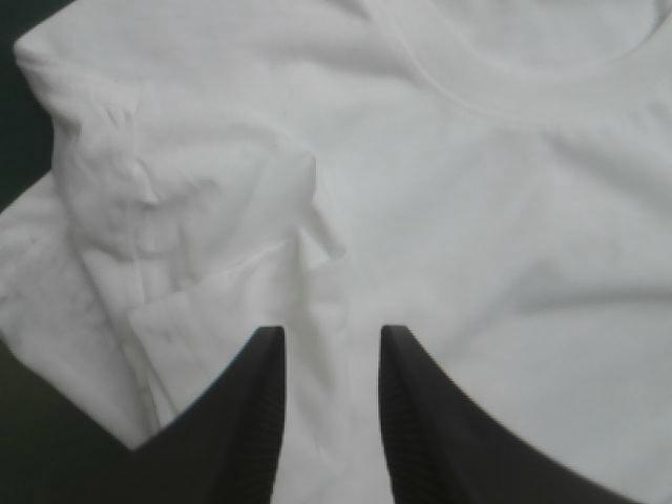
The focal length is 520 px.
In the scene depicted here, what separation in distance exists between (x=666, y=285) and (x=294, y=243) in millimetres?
175

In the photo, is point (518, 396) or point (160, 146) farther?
point (518, 396)

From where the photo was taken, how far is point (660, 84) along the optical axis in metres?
0.23

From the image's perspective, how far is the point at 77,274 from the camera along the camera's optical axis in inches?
7.70

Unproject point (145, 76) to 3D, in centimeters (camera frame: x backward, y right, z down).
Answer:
(-18.0, -6.4, -5.2)

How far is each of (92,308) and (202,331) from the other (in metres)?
0.04

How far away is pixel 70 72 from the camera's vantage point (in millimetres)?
172

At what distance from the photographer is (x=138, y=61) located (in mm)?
180

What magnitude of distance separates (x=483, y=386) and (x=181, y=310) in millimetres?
136

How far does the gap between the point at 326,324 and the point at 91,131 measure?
0.10 metres

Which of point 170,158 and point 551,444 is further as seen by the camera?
point 551,444

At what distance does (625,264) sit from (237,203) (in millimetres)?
173

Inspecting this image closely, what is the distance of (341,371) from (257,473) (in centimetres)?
12.2

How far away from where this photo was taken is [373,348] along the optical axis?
8.61 inches

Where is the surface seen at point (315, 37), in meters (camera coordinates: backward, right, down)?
(-0.194, -0.006, -0.071)

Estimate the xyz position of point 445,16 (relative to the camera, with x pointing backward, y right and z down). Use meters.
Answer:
(-0.206, 0.045, -0.083)

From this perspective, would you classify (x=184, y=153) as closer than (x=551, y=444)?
Yes

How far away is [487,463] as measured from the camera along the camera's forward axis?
0.07 m

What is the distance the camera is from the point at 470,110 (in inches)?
8.34

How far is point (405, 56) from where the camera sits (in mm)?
203

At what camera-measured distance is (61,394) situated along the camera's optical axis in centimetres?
20.0
